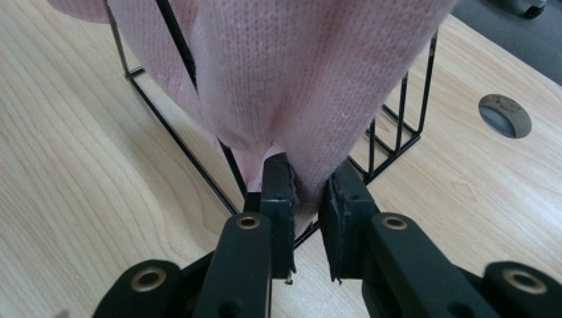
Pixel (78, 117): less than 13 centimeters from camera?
No
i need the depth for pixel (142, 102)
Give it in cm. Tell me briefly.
Pixel (142, 102) lies at roughly 22.7 centimeters from the camera.
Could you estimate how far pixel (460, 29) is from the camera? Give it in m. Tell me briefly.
Pixel (460, 29) has a depth from the camera of 0.312 meters.
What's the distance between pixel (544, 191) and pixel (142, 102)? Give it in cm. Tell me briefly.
The vector from pixel (544, 191) to pixel (142, 102) has a length of 33.0 centimeters.
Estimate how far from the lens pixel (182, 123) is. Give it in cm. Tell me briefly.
From the lens, pixel (182, 123) is about 22.1 centimeters away.
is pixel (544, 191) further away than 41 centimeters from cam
No
